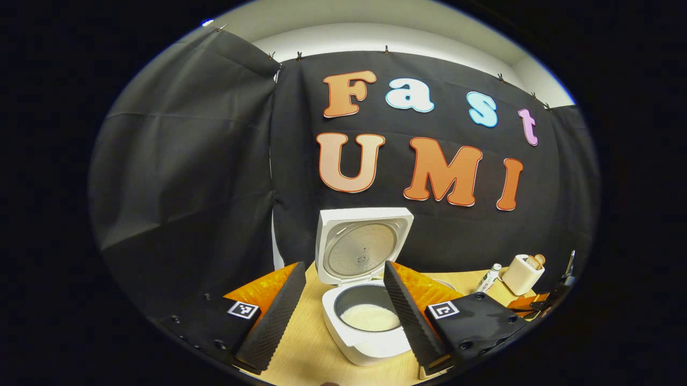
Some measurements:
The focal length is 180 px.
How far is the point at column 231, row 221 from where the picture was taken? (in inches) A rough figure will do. 26 inches
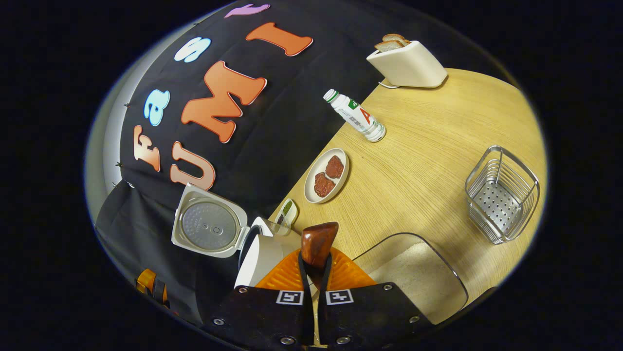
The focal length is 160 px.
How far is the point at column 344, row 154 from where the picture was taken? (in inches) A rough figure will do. 18 inches
